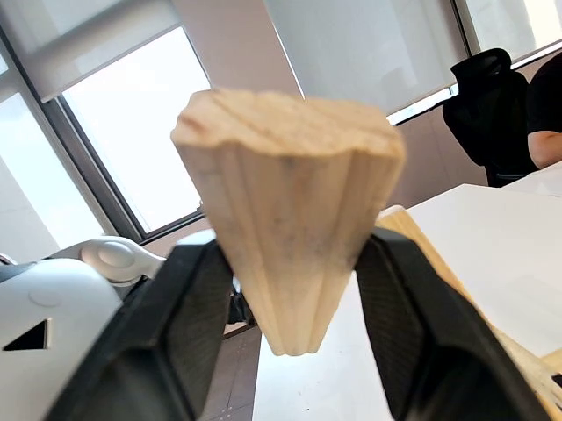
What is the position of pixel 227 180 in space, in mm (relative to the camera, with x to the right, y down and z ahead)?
(-13, -10, 61)

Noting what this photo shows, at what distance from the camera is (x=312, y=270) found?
8.3 cm

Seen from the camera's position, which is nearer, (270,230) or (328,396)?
(270,230)

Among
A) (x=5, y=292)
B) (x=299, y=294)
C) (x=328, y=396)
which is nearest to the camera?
(x=299, y=294)

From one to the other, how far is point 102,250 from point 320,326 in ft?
0.923

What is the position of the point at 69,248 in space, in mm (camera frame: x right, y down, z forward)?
(-234, 27, 290)

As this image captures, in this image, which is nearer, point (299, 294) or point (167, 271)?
point (167, 271)

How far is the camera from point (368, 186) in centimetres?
6.3

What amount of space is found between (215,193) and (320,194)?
0.025 meters

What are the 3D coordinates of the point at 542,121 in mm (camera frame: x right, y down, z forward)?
(776, -308, 790)

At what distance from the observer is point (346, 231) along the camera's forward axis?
0.236ft

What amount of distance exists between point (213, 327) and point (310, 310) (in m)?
0.043

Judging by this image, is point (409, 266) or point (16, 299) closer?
point (409, 266)

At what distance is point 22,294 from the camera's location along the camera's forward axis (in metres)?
0.164

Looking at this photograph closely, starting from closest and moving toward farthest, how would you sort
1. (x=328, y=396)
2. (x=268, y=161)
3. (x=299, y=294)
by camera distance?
(x=268, y=161) → (x=299, y=294) → (x=328, y=396)

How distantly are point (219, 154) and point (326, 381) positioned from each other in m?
0.416

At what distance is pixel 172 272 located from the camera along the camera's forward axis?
66 mm

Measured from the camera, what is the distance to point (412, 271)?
0.064 meters

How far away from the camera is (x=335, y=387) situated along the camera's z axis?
371mm

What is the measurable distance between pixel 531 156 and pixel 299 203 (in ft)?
3.581

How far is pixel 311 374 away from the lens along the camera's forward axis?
16.18 inches

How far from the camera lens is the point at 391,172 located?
0.062 meters
